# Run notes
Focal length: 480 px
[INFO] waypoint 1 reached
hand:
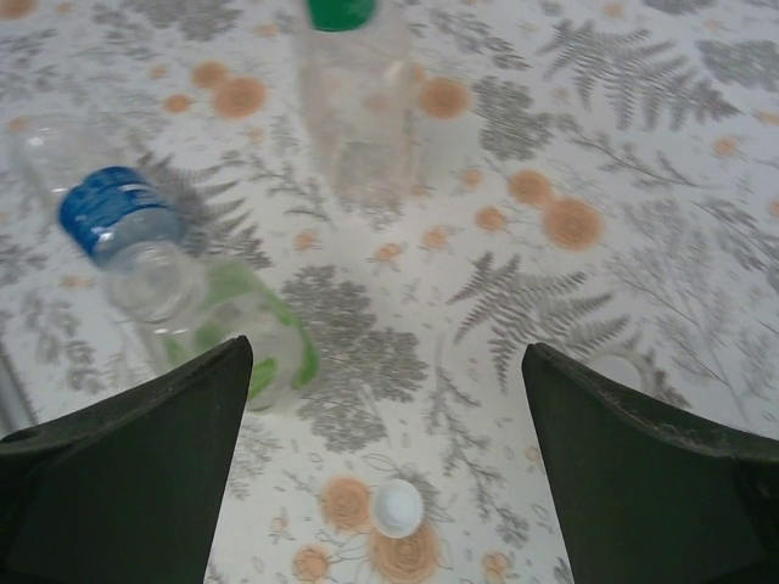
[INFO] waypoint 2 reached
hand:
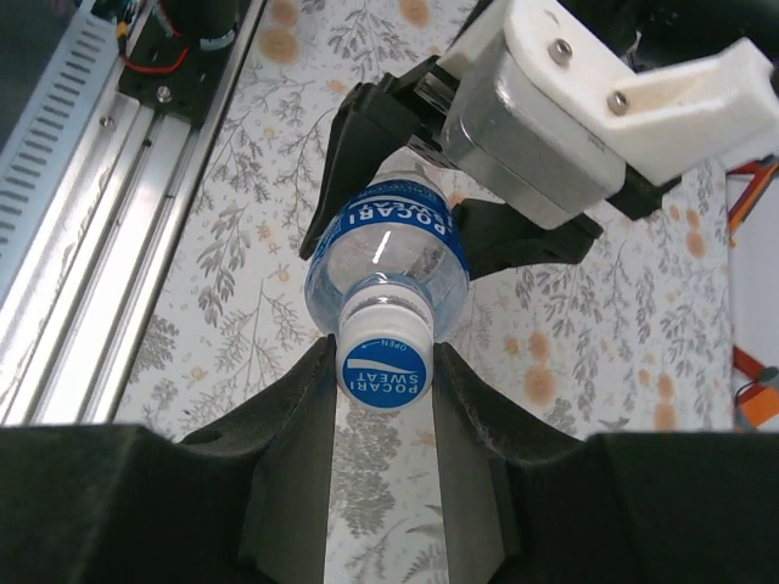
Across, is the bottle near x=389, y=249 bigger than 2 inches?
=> yes
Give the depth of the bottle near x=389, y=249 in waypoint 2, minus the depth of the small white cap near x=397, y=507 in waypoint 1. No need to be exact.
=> -4 inches
